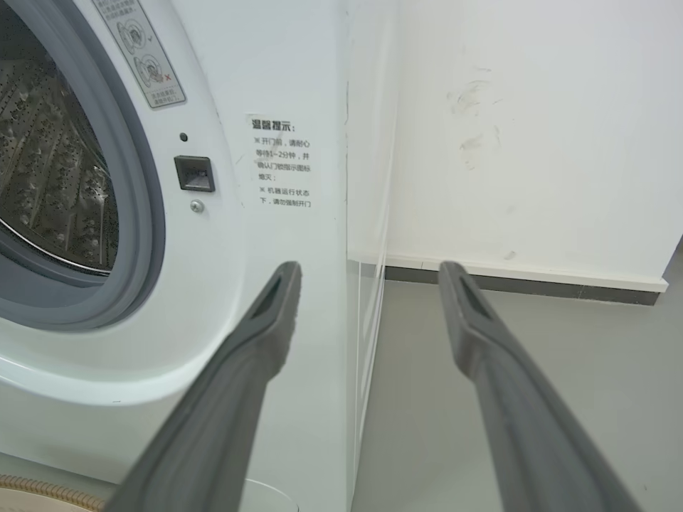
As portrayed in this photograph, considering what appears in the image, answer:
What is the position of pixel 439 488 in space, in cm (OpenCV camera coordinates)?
(14.5, 34.5, 50.6)

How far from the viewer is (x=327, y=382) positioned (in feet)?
0.920

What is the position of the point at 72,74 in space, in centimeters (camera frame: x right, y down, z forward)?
(-15.7, -10.6, 20.6)

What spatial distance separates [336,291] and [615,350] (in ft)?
2.601

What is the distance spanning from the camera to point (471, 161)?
755 millimetres

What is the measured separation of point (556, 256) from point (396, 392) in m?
0.513

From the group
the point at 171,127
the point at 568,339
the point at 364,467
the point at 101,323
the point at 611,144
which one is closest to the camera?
the point at 171,127

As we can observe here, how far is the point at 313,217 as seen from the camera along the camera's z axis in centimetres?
20.4

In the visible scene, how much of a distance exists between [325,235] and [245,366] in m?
0.139

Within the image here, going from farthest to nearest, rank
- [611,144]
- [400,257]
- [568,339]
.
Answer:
1. [400,257]
2. [568,339]
3. [611,144]

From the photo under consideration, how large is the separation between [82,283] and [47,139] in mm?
358

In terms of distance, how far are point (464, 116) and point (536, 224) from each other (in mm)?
303

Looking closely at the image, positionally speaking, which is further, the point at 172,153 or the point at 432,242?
the point at 432,242

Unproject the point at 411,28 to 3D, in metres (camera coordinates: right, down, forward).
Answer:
(0.133, -0.436, 0.651)

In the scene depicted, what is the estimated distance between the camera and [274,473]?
381 millimetres

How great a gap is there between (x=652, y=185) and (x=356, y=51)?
2.725 ft

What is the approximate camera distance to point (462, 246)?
861mm

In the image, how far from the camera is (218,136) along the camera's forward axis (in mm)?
211

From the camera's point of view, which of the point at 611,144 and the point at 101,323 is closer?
the point at 101,323

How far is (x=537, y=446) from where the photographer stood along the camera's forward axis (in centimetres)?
5.8

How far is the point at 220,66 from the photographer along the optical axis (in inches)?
6.73

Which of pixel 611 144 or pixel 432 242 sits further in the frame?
pixel 432 242

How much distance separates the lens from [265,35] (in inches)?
6.29
